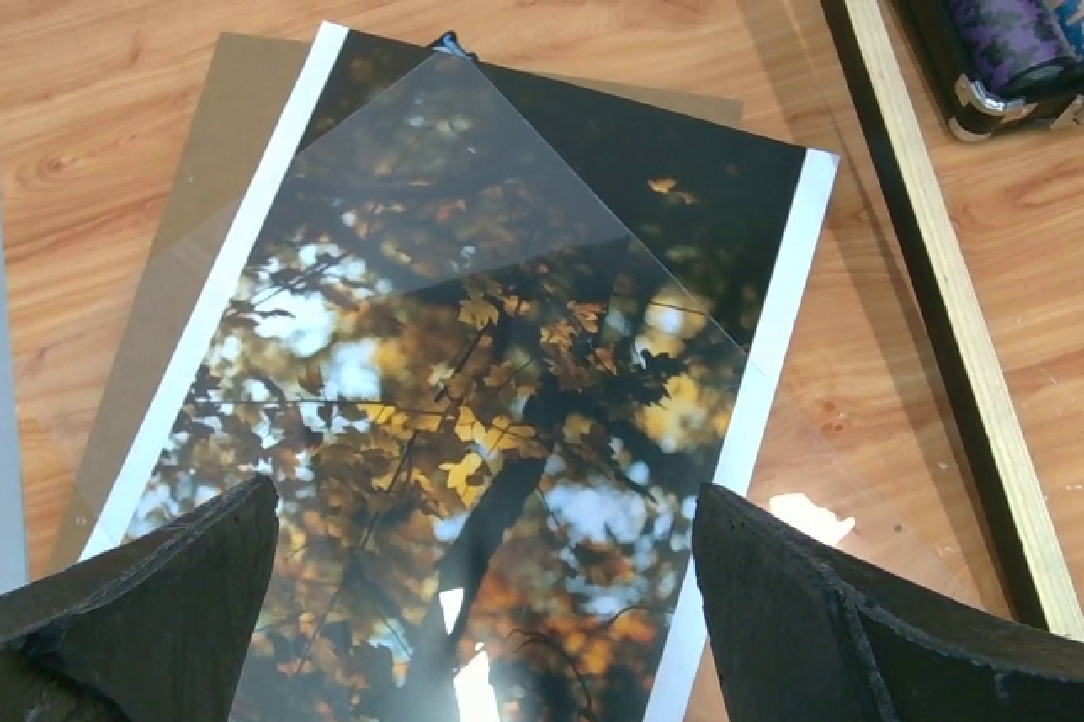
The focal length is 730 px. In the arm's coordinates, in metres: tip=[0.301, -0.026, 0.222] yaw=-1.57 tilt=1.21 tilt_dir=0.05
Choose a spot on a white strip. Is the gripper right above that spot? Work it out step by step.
White strip: at (115, 517)
Spot straight below the gripper: (529, 584)
Gap right in the picture ≈ -0.207 m
Gap up in the picture ≈ 0.031 m
Picture right, in the arm's axes = (cos(yaw), sin(yaw)) = (cos(-1.57), sin(-1.57)) = (0.001, -1.000)
Picture up, in the arm's axes = (-sin(yaw), cos(yaw)) = (1.000, 0.001)
Move = gap right · picture right + gap up · picture up = -0.207 · (0.001, -1.000) + 0.031 · (1.000, 0.001) = (0.031, 0.207) m
Goal = tip + move = (0.301, -0.026) + (0.031, 0.207) = (0.332, 0.181) m
Length of the move = √(0.031² + 0.207²) = 0.209 m
Lined up (within 0.02 m)? 0.209 ≥ 0.02, so no
